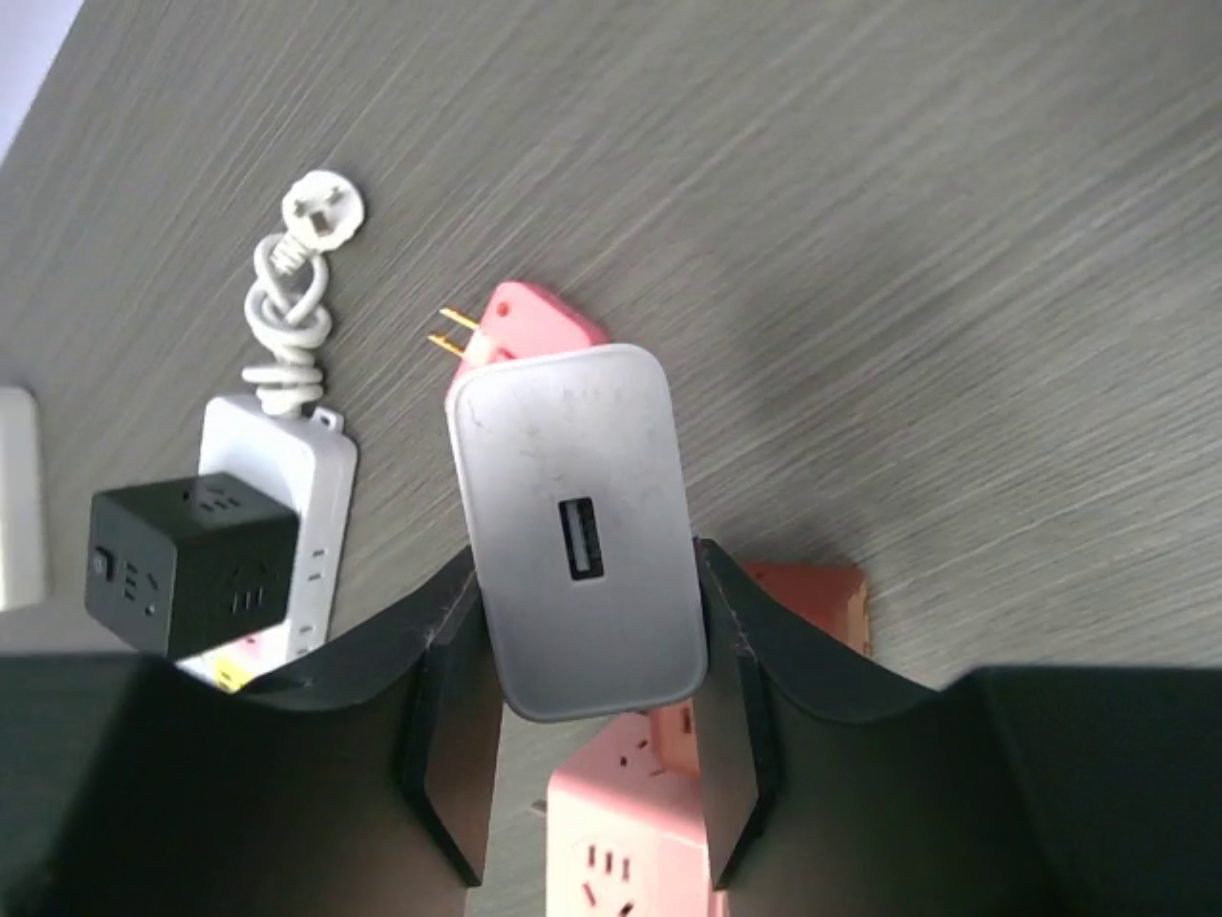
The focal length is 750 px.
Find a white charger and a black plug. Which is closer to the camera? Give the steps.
White charger: at (562, 438), depth ≈ 11.1 cm
Black plug: at (188, 553), depth ≈ 29.4 cm
Compare the depths: 11.1 < 29.4
Closer to the camera: white charger
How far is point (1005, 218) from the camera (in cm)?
21.9
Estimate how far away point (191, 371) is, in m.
0.417
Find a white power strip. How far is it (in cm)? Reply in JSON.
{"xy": [298, 459], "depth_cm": 33.8}
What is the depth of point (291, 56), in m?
0.352
